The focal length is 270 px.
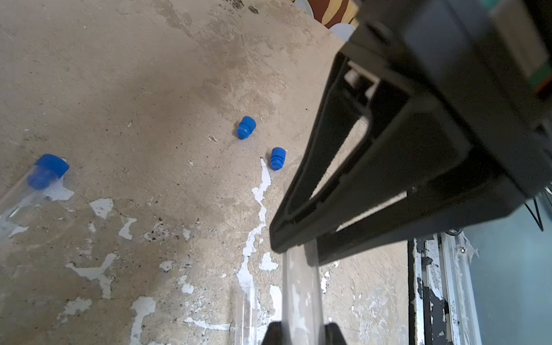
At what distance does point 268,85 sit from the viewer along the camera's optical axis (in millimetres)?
373

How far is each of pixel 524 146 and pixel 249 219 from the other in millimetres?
207

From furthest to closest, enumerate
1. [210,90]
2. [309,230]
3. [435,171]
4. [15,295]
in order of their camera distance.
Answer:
[210,90], [15,295], [309,230], [435,171]

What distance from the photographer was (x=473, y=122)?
5.9 cm

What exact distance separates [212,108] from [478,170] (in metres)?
0.271

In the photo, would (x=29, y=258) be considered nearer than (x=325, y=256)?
No

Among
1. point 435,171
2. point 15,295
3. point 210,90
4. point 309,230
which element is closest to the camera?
point 435,171

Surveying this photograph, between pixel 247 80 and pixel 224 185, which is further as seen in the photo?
pixel 247 80

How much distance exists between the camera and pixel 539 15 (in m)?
0.050

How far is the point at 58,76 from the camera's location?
0.253 m

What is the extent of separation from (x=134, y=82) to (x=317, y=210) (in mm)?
259

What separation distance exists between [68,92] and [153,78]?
0.238 ft

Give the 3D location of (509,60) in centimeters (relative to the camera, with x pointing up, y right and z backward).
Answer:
(2.2, 4.9, -5.3)

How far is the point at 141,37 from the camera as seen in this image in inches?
12.65

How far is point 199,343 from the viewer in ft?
0.584

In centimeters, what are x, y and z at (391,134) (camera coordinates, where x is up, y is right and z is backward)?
(0.8, 2.8, -6.3)

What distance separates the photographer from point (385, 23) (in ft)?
0.173

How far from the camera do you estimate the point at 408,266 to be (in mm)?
289

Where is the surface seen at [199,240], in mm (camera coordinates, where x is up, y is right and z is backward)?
(-51, -59, -217)

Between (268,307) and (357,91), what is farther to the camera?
(268,307)

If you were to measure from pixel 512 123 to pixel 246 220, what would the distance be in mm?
207

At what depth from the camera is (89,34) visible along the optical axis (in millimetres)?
295

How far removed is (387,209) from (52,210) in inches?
8.30
